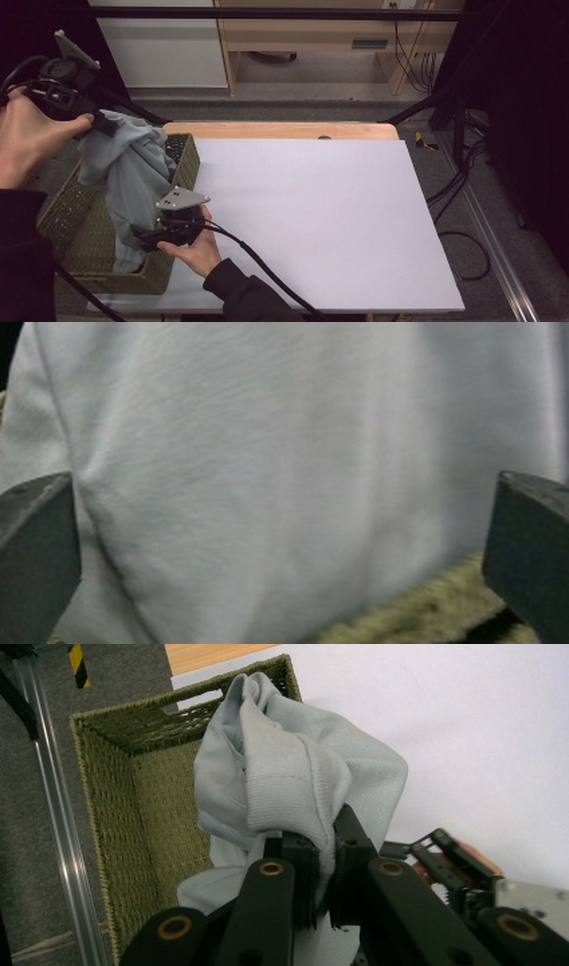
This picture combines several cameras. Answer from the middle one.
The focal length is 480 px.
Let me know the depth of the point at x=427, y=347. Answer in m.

0.13 metres

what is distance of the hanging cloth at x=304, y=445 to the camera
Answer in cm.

12 centimetres

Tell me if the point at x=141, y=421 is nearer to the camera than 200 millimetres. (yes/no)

yes

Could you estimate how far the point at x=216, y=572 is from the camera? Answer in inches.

4 inches

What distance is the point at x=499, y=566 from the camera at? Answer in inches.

4 inches

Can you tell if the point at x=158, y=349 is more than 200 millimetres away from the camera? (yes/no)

no

